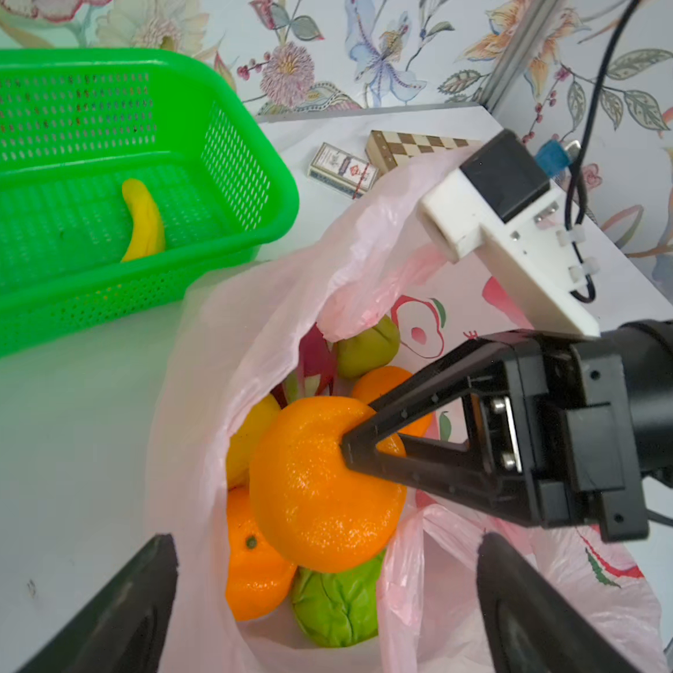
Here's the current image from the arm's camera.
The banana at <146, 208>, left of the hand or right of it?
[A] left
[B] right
A
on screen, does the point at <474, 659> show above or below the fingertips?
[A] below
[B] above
A
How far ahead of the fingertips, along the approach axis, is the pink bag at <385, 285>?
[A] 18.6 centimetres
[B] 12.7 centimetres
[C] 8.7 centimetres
B
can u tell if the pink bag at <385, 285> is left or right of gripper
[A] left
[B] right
B
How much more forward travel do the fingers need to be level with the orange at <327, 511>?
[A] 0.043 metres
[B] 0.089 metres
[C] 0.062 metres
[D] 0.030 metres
C
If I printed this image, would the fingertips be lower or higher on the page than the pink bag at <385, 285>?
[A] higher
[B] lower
B
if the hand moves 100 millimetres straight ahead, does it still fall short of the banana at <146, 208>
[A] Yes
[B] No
A
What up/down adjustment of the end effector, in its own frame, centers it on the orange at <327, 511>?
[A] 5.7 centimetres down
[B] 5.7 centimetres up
A
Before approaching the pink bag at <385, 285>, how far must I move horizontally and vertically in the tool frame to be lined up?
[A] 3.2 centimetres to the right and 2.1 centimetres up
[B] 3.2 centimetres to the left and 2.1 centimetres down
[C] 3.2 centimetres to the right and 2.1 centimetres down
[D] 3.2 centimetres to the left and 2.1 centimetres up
A
